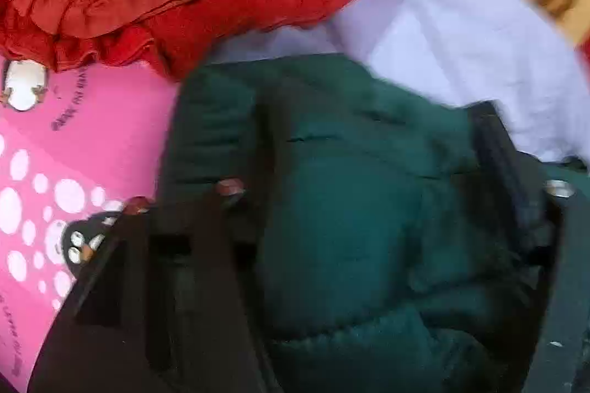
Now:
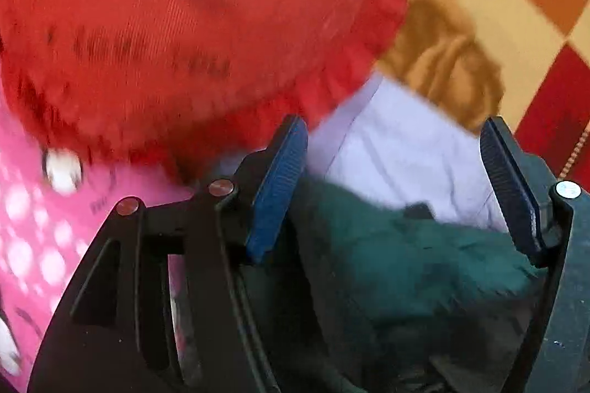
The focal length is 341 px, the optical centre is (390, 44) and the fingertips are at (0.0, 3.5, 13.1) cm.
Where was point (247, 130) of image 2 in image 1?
[260, 1]
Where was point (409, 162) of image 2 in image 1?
[475, 47]
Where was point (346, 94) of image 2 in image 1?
out of view
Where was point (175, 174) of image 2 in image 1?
[162, 71]
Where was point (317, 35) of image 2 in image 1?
out of view
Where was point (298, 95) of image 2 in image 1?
out of view
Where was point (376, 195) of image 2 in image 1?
[431, 89]
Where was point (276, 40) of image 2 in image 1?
out of view
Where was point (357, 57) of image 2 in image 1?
out of view
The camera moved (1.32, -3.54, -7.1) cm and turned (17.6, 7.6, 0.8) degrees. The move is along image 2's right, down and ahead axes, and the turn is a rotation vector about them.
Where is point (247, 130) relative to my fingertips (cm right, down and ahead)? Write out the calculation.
Match in image 1: (260, 1)
Lens distortion: too large to triangulate
Depth by eye ≈ 25.0 cm
Right of the camera ≈ -11.4 cm
Down from the camera ≈ 6.9 cm
From the fingertips = (right, down, depth) − fingertips = (-11.4, 6.9, 25.0) − (0.0, 3.5, 13.1) = (-11.4, 3.4, 11.9) cm
Between the fingers? no
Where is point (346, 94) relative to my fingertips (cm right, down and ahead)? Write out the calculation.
Match in image 1: out of view, so can't triangulate
Depth by eye ≈ 30.4 cm
Right of the camera = (x − centre x) × depth ÷ focal length = (346 − 390) × 30.4 ÷ 341 = -3.9 cm
Down from the camera = (y − centre y) × depth ÷ focal length = (94 − 44) × 30.4 ÷ 341 = 4.5 cm
From the fingertips = (right, down, depth) − fingertips = (-3.9, 4.5, 30.4) − (0.0, 3.5, 13.1) = (-3.9, 1.0, 17.3) cm
Between the fingers? no
